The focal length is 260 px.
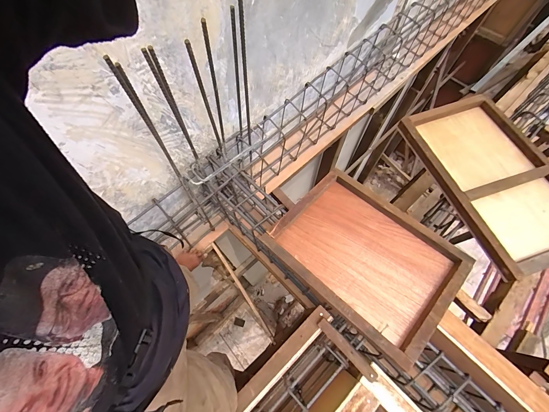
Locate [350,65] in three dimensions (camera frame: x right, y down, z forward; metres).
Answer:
(0.413, -0.764, 1.388)

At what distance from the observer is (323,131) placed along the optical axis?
1.465 metres

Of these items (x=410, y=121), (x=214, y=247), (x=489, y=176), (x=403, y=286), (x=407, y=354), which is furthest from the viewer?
(x=214, y=247)

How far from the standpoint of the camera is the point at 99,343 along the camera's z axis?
0.710ft

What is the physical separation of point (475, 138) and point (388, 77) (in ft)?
2.619

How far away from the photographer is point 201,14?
2.141ft

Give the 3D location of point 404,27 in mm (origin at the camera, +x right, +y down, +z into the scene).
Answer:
(714, -977, 1400)

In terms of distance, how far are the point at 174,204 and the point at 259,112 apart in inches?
22.02

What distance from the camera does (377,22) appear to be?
1292 mm

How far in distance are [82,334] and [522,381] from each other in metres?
0.972

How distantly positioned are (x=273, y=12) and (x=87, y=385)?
37.74 inches

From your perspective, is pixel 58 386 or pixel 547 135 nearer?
pixel 58 386

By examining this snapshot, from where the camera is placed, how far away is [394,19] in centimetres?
136.7

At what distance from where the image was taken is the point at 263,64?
3.068 feet

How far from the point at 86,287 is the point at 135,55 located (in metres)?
0.626

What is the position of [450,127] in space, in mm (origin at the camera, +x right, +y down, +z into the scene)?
(721, -322, 1047)

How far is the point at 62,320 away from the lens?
0.594 ft

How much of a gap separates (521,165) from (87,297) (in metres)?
1.295

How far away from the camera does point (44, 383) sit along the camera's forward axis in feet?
0.570

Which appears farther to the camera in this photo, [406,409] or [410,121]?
[410,121]

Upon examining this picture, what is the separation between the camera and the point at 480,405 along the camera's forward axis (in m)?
0.756

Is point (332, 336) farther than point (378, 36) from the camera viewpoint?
No

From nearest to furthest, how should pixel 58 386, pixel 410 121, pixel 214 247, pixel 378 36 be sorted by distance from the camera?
pixel 58 386 < pixel 410 121 < pixel 214 247 < pixel 378 36
